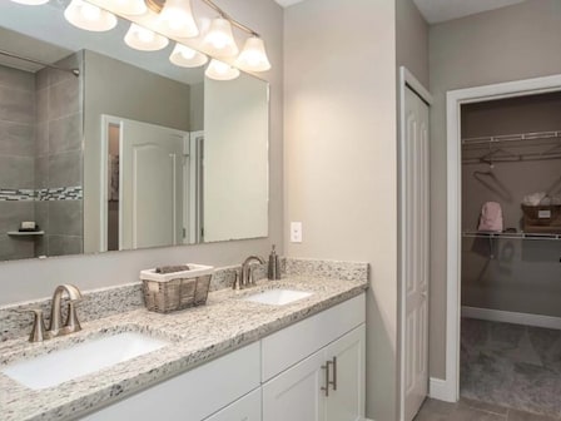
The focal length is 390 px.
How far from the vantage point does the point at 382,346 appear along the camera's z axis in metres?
2.10

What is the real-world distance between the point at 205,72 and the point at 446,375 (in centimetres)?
241

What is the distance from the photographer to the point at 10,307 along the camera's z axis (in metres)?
1.22

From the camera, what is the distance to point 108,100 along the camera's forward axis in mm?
1550

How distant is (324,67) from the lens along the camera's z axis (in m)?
2.27

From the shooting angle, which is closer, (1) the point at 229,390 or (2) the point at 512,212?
(1) the point at 229,390

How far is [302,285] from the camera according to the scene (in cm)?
207

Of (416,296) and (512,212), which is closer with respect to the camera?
(416,296)

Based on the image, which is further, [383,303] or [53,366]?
[383,303]

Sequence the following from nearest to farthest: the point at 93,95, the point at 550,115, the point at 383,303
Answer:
1. the point at 93,95
2. the point at 383,303
3. the point at 550,115

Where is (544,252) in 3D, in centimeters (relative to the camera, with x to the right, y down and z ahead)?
(282, 45, 400)

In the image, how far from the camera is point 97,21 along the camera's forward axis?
150 centimetres

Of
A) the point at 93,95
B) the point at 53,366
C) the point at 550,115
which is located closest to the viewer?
the point at 53,366

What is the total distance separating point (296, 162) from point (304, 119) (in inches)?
10.3

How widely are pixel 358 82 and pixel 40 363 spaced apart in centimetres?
190

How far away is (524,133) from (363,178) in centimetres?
294

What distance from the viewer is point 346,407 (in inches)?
75.5

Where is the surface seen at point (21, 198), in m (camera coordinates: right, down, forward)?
(-0.83, -0.04, 1.30)

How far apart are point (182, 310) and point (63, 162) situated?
69 centimetres

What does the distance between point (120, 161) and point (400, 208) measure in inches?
54.8

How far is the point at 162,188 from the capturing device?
5.81 feet

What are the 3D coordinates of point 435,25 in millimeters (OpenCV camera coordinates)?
(1081, -1288, 2653)

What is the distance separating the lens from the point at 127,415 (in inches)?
37.6
